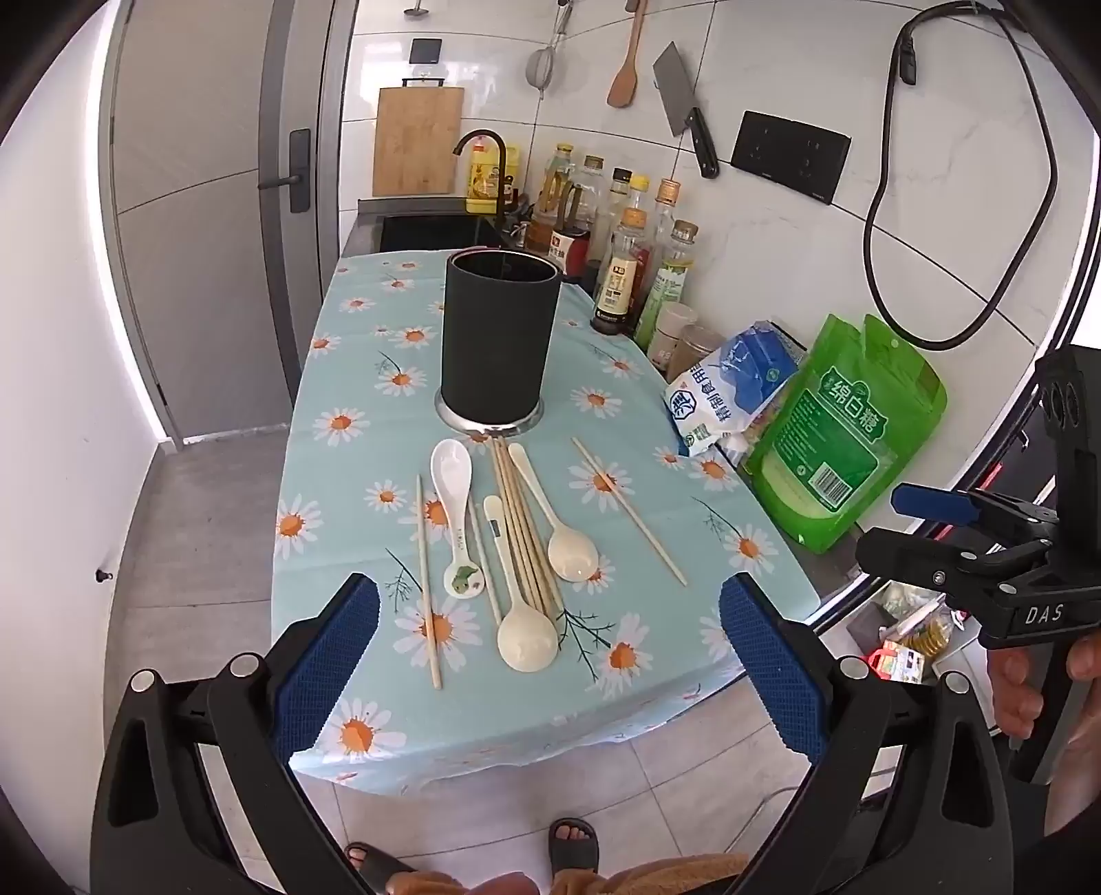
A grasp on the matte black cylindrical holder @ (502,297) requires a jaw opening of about 4 inches.
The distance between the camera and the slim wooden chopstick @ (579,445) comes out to 17 inches.
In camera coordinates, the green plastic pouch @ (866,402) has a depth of 12 inches.
